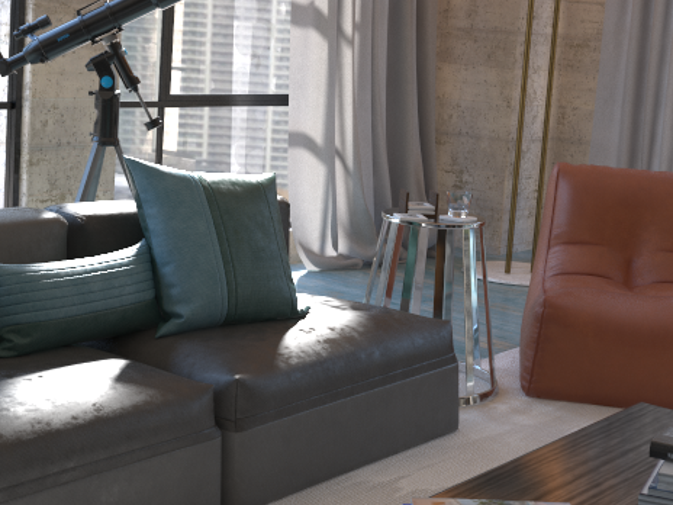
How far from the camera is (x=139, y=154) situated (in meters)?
5.79

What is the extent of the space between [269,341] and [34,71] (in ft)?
7.21

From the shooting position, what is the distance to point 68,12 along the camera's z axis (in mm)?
5263

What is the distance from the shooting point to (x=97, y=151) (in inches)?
185

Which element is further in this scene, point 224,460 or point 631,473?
point 224,460

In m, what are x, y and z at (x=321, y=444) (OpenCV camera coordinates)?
(-0.04, 0.52, 3.50)

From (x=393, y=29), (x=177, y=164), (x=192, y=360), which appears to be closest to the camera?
(x=192, y=360)

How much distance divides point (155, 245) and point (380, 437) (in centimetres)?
84

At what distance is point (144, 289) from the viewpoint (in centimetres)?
350

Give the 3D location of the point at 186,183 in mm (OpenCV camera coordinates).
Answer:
(-417, -193, 3623)

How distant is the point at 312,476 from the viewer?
3.49 meters

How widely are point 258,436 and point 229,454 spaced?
9cm

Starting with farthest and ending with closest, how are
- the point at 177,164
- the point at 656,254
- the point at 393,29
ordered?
1. the point at 393,29
2. the point at 177,164
3. the point at 656,254

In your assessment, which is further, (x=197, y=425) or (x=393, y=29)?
(x=393, y=29)

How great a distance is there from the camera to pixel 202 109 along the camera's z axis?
238 inches

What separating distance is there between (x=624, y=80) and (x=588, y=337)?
2.96m

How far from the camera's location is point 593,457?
9.56 ft

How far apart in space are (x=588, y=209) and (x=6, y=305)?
248 centimetres

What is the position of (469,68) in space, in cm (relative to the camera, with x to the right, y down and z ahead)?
(75, -104, 721)

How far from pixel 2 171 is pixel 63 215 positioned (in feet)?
5.78

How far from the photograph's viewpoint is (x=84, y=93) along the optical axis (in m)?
5.40

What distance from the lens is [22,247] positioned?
3.37 meters

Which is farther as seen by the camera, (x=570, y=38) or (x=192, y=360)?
(x=570, y=38)
